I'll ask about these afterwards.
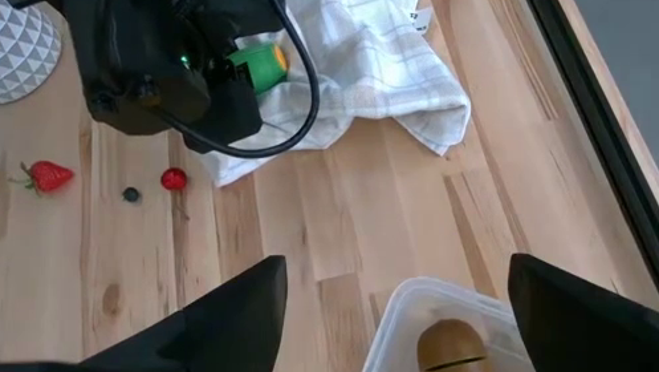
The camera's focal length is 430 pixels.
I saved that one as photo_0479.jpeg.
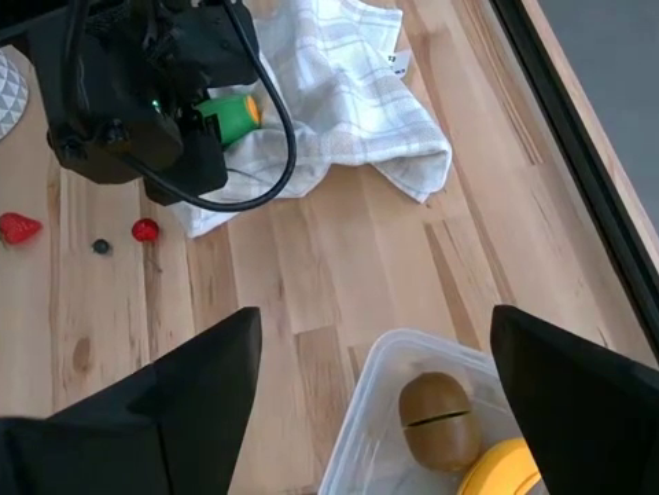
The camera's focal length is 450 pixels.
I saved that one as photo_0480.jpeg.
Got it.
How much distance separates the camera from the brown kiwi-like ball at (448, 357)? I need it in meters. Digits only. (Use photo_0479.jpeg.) 0.296
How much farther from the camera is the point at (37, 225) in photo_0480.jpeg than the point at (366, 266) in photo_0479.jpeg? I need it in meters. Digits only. 0.078
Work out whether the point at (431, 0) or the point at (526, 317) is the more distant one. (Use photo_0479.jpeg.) point at (431, 0)
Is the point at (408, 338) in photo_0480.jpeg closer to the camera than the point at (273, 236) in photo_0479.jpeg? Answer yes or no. yes
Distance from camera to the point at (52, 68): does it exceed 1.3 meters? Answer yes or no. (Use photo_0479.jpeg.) no
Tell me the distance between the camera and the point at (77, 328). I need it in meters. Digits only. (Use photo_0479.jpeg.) 0.418
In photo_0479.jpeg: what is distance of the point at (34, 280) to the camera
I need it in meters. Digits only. 0.445
